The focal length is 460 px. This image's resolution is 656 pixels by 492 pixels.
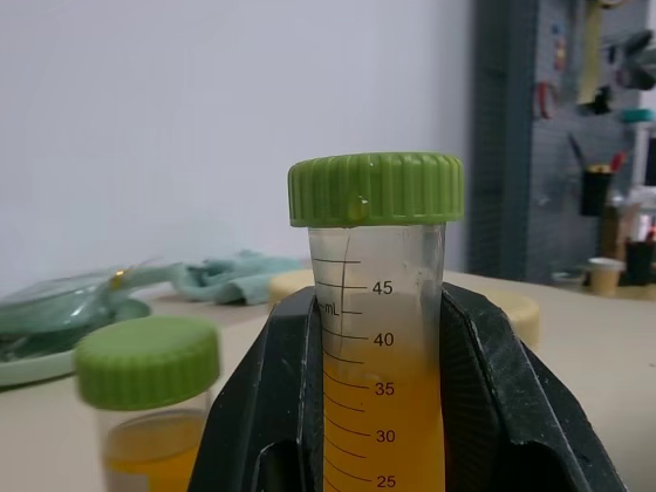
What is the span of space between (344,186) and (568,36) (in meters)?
1.307

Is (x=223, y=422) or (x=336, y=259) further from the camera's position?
(x=336, y=259)

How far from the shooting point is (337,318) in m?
0.088

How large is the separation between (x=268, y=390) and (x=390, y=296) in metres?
0.029

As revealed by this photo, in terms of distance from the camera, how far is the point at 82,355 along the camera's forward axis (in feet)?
0.362

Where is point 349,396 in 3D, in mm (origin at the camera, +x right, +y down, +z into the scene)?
(4, 29, 87)

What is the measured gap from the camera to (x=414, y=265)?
0.082 metres

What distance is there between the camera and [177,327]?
128 millimetres

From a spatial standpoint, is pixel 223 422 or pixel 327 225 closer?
pixel 223 422

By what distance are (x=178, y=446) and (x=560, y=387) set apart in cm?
9.5

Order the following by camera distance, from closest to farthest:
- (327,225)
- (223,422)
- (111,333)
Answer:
(223,422) → (327,225) → (111,333)

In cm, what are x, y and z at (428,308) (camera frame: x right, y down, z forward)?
(1.8, 1.2, 8.5)

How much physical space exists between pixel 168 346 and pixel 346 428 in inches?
2.04

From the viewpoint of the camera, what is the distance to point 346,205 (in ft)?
0.259

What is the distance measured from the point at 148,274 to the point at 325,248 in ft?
1.406

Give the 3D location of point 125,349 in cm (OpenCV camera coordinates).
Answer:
(-4.9, 2.5, 11.2)

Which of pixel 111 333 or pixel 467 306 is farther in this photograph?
pixel 111 333

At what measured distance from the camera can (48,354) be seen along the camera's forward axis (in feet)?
1.349

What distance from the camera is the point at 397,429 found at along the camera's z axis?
0.086 meters

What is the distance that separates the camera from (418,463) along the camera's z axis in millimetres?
88

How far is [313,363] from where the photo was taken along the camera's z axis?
0.075m

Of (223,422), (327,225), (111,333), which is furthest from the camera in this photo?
(111,333)
